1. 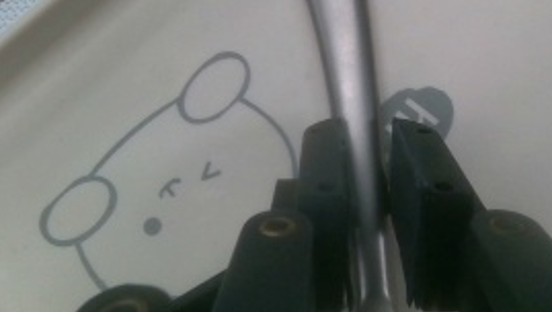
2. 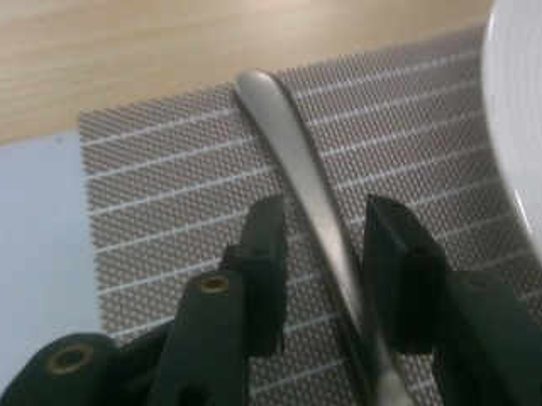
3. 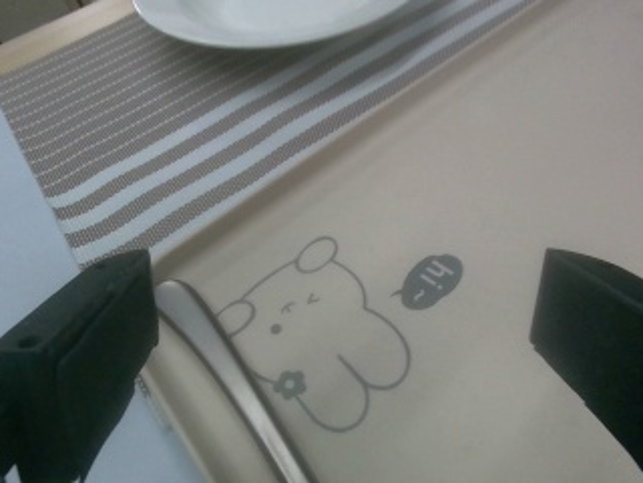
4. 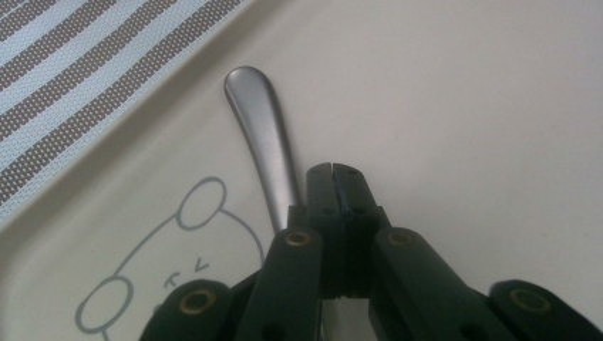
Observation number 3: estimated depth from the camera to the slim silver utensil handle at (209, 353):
18 cm.
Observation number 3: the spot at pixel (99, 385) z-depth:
7 cm.
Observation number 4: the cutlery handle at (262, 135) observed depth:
12 cm.
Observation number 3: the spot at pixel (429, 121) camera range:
24 cm.
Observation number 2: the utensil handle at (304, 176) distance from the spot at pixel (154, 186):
5 cm.
